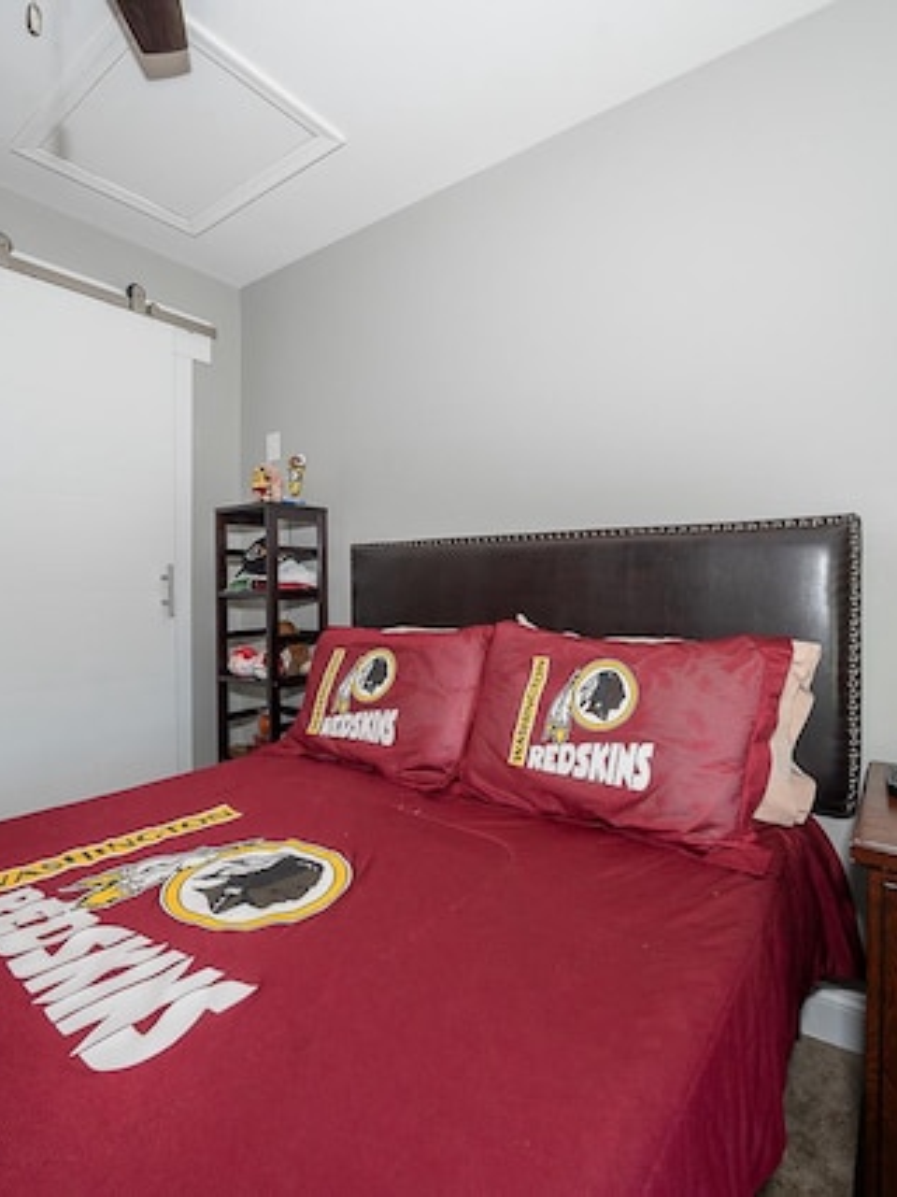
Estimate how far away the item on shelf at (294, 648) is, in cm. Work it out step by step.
Edge pixels: (290, 620), (288, 676)
True span ≈ 23.9 cm
Apparent span = √((290 − 288)² + (676 − 620)²) = 56 px
Focal length ≈ 630 px
Depth = focal length × true span / apparent span = 630 × 23.9 / 56 = 268.9 cm
